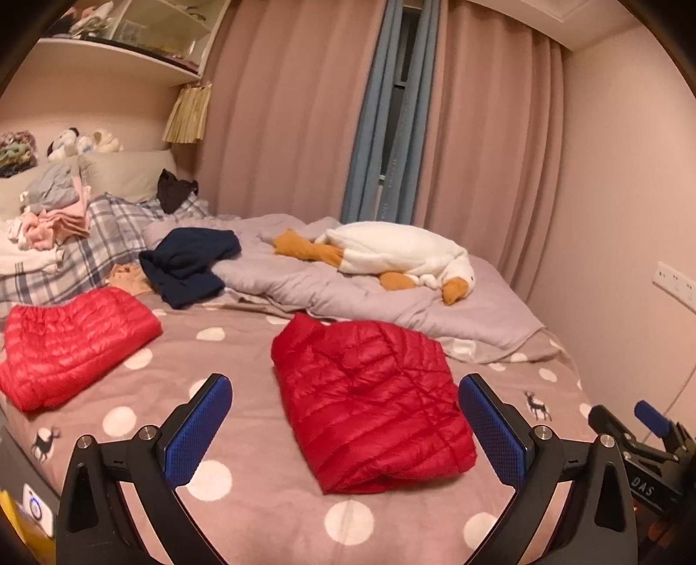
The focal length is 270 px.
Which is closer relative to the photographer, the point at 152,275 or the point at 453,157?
the point at 152,275

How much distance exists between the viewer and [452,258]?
3.152 ft

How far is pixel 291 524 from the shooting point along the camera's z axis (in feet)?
0.806

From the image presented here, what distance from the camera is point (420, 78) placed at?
41.96 inches

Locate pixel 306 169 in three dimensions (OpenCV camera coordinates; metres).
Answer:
(-0.238, -0.742, 1.407)

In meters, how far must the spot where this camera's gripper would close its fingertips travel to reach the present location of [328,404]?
0.255

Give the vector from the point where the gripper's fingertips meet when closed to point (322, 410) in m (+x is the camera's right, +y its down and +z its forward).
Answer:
(-0.035, 0.119, 0.215)

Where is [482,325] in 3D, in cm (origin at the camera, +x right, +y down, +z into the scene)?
(40.5, 8.1, 73.6)

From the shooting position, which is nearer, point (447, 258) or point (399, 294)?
point (399, 294)

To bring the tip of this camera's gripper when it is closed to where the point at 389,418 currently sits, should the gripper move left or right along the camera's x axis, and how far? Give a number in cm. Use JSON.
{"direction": "right", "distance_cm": 5.6}

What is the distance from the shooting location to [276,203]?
150.1 cm

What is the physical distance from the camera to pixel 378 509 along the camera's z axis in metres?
0.283

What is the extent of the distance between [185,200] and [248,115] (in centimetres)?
65.3

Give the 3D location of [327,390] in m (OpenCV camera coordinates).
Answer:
(-0.029, 0.133, 0.374)

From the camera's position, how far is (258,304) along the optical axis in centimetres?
72.7

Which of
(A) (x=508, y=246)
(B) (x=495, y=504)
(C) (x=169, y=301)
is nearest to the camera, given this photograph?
(B) (x=495, y=504)

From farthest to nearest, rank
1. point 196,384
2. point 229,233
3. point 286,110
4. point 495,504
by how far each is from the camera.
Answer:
point 286,110 > point 229,233 > point 196,384 > point 495,504

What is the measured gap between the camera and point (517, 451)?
6.0 centimetres

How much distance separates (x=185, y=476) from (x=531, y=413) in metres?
0.659

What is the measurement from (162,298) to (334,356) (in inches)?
22.42

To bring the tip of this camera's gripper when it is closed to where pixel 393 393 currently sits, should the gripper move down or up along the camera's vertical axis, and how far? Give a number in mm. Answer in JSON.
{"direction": "down", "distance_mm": 100}

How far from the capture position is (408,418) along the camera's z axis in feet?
1.104

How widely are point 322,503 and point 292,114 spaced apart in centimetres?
169.8

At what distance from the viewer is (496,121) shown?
3.641ft

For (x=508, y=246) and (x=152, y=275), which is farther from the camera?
(x=508, y=246)

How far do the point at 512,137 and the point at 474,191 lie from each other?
44.7 cm

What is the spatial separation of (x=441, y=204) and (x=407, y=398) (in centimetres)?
126.8
